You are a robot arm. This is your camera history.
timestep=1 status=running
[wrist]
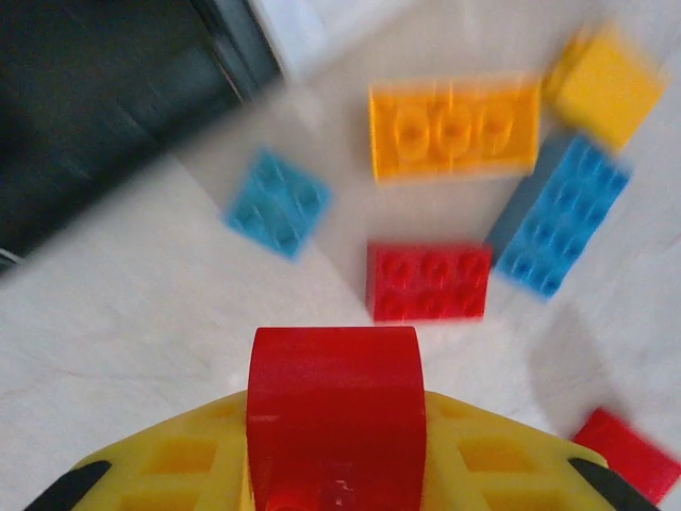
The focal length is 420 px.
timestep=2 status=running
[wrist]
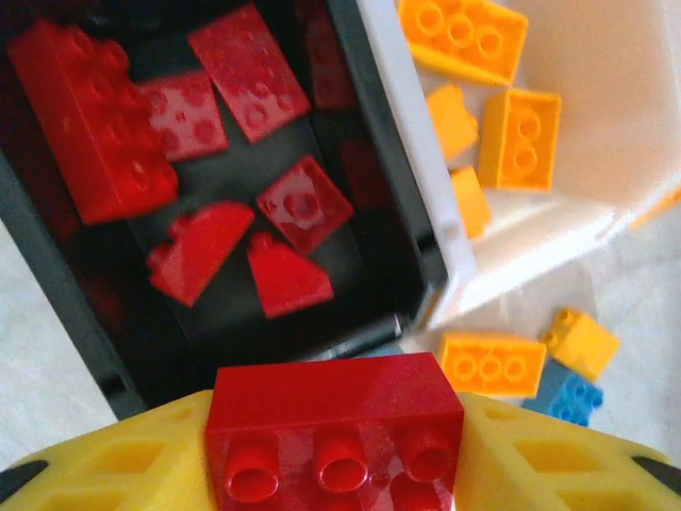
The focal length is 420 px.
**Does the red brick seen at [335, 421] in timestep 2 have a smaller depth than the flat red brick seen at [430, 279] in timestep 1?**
Yep.

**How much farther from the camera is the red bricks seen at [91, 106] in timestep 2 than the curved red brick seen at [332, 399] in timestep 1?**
6.8 centimeters.

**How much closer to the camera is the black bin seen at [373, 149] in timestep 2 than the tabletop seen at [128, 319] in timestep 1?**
4.3 centimeters.

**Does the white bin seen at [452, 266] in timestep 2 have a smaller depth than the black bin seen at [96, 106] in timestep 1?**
Nope.

